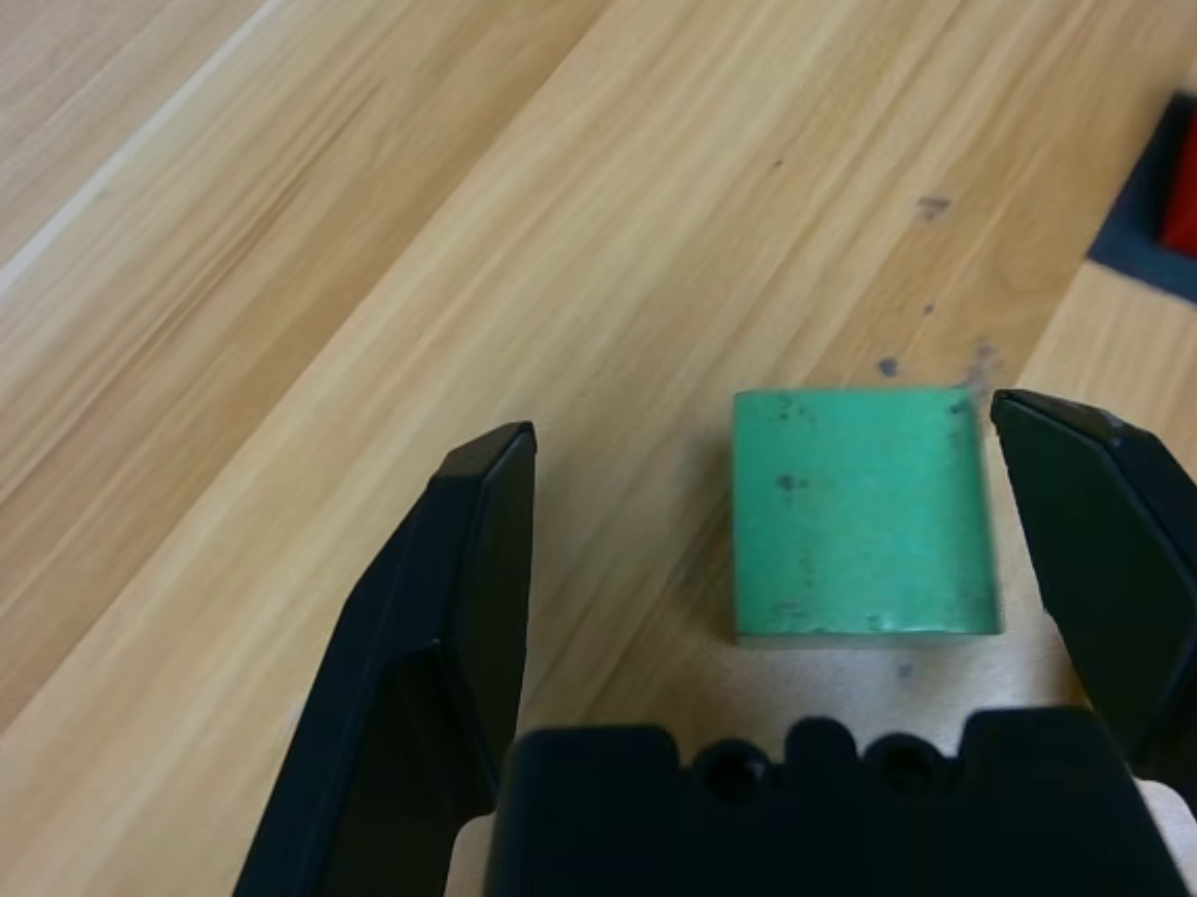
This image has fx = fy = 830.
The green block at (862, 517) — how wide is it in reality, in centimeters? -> 3.9cm or so.
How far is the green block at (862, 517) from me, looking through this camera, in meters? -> I'd say 0.129m.
